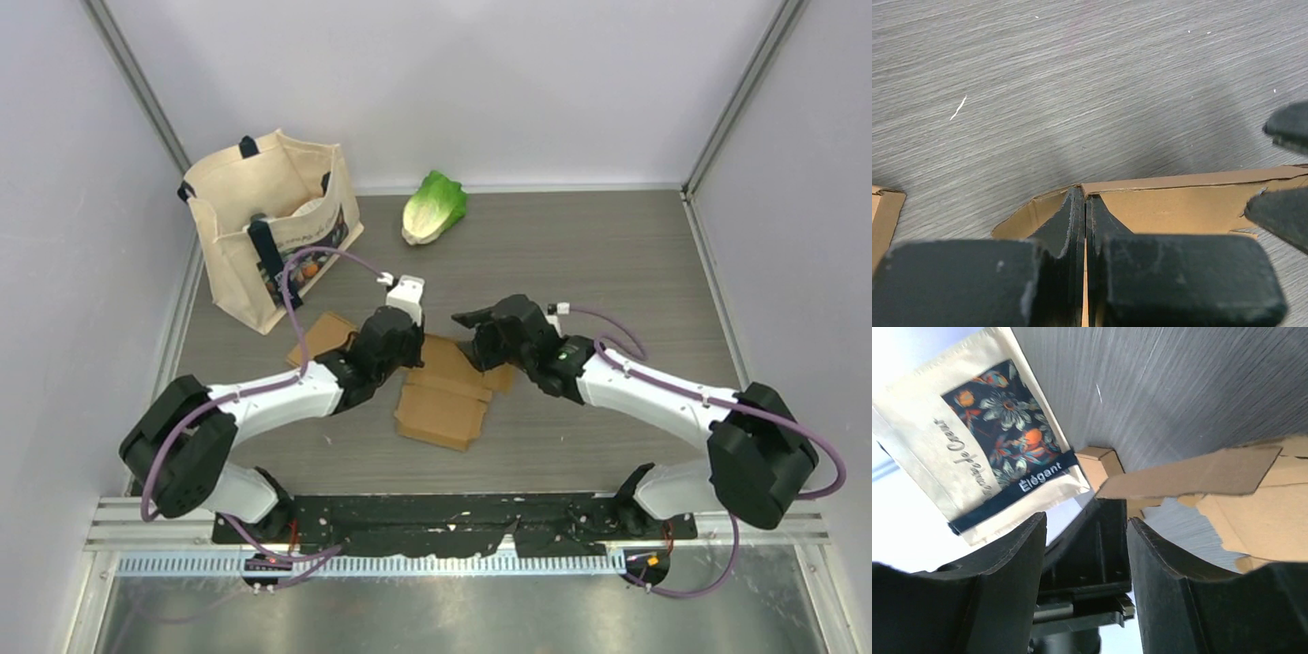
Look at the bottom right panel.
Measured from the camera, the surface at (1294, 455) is 6.9 inches away.
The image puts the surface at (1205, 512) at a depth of 11.2 inches.
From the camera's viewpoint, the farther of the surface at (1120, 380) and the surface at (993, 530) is the surface at (993, 530).
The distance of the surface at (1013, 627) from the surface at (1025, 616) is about 0.6 inches.
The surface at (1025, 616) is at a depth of 4.0 inches.
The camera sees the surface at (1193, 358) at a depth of 7.8 inches.
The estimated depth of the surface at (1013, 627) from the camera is 3.4 inches.
